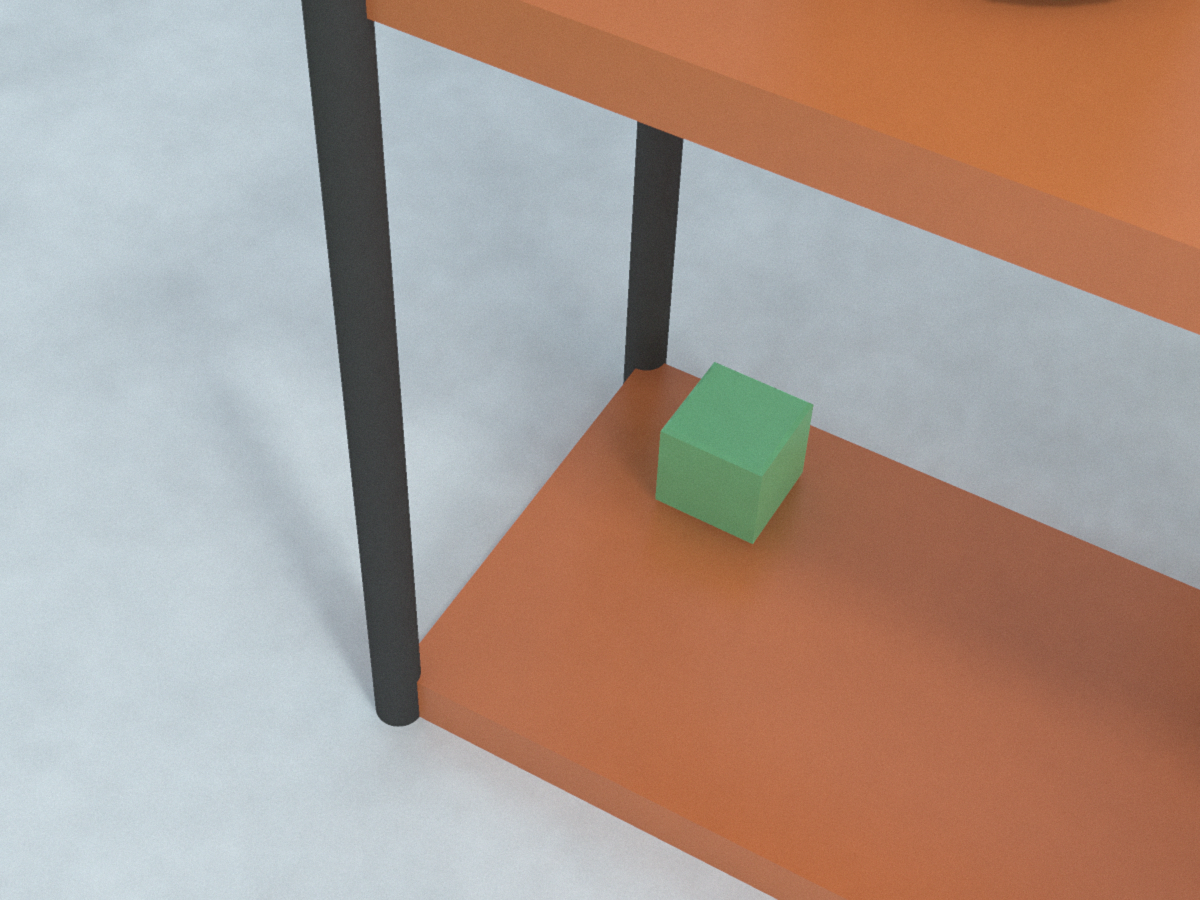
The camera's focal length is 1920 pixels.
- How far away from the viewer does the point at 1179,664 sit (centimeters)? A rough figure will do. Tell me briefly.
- Depth: 58cm.
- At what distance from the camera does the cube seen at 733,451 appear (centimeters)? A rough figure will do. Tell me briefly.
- About 59cm.
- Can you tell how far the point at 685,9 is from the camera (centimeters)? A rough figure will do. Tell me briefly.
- About 37cm.
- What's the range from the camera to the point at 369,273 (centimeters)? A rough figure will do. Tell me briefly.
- 44cm.
